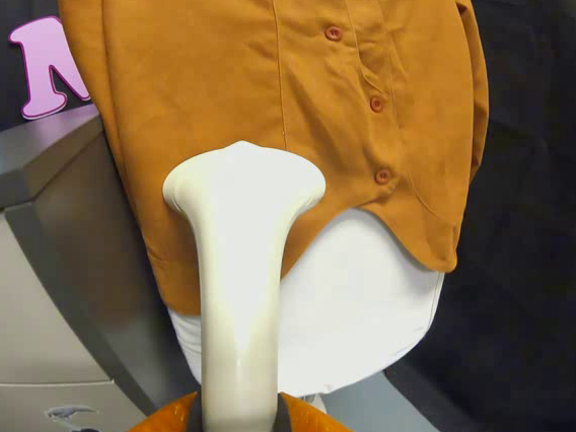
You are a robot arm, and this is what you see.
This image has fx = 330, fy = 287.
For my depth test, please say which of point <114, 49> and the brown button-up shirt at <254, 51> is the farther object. the brown button-up shirt at <254, 51>
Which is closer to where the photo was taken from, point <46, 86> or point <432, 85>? point <432, 85>
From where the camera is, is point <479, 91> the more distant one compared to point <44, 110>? no
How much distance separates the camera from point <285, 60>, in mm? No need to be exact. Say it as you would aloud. two hundred sixty-five millimetres
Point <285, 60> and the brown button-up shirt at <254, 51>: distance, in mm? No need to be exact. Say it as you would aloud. twenty-nine millimetres
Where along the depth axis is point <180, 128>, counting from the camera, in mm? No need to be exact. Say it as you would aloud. two hundred fifty-four millimetres
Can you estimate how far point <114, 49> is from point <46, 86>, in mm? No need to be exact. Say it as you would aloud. six hundred twenty-five millimetres
